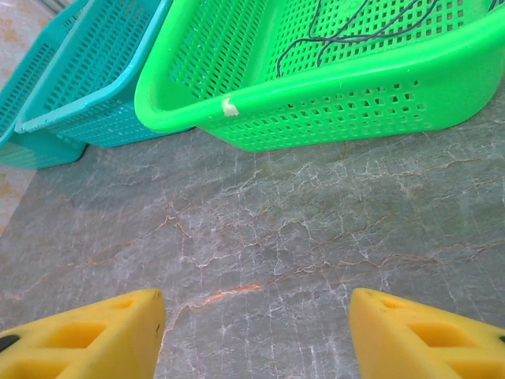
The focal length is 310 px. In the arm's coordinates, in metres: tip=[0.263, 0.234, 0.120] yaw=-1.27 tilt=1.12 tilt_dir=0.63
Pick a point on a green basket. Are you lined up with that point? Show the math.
Green basket: at (388, 95)
Spot straight below the gripper: (364, 337)
Error right in the picture ≈ 0.052 m
Error up in the picture ≈ 0.099 m
Picture right, in the arm's axes = (cos(yaw), sin(yaw)) = (cos(-1.27), sin(-1.27)) = (0.296, -0.955)
Picture up, in the arm's axes = (-sin(yaw), cos(yaw)) = (0.955, 0.296)
Move = error right × picture right + error up × picture up = 0.052 × (0.296, -0.955) + 0.099 × (0.955, 0.296) = (0.110, -0.020) m
Goal = tip + move = (0.263, 0.234) + (0.110, -0.020) = (0.373, 0.214) m
Distance to move = √(0.110² + (-0.020)²) = 0.112 m
Lined up (within 0.02 m)? 0.112 ≥ 0.02, so no
